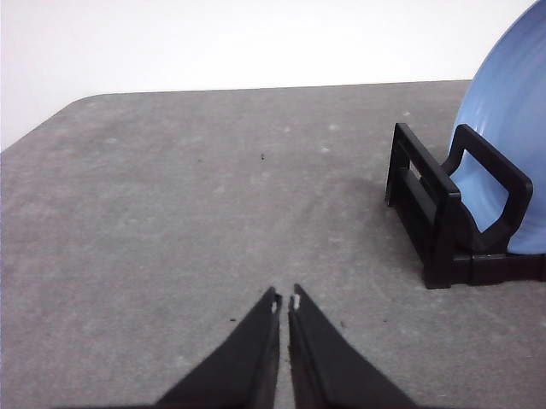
**What's the straight distance from the blue plate located at (x=510, y=144) over to the point at (x=139, y=327)?**
324 mm

**What distance is the blue plate located at (x=510, y=144) from the camera at?**
324 mm

**Depth-wise, the point at (x=392, y=314) or the point at (x=338, y=270): which comes first?**
the point at (x=392, y=314)

**i need the depth for the point at (x=30, y=289)**
300 mm

